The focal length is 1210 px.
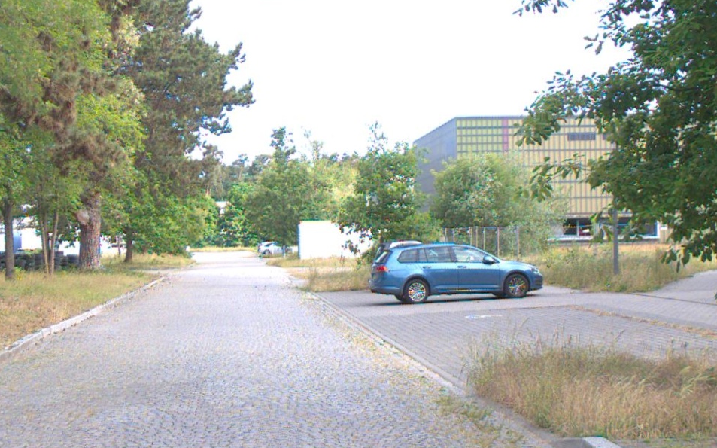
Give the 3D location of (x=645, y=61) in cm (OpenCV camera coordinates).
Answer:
(253, -137, 1106)

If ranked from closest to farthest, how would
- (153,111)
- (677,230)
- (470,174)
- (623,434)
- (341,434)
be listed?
(623,434) → (341,434) → (677,230) → (153,111) → (470,174)

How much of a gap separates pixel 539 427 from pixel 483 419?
0.49 metres

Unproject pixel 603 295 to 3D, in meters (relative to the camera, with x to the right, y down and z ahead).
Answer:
(5.86, 1.65, 29.89)

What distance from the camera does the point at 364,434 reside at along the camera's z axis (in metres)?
9.74

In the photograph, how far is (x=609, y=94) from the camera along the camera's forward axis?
11302 millimetres

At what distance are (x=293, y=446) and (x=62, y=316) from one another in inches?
657

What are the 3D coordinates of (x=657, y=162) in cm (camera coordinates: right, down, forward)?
(280, -56, 1178)

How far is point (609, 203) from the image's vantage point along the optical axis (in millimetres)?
12345

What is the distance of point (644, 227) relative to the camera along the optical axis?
12.6 m

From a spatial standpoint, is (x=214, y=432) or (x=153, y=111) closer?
(x=214, y=432)

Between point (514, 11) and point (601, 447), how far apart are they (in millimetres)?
4329

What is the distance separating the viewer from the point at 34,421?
10494 millimetres

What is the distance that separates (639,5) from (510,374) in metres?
3.61

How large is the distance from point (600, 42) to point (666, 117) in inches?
37.5

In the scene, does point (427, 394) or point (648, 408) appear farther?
point (427, 394)

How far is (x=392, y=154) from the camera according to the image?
43.0 metres

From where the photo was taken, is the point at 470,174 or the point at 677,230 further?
the point at 470,174

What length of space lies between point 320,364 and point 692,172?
620 cm

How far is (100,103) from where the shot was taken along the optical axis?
37147 mm

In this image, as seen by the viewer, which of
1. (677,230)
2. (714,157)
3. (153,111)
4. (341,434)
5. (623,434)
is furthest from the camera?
(153,111)

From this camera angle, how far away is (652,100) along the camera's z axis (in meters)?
12.3

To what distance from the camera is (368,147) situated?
43795 mm
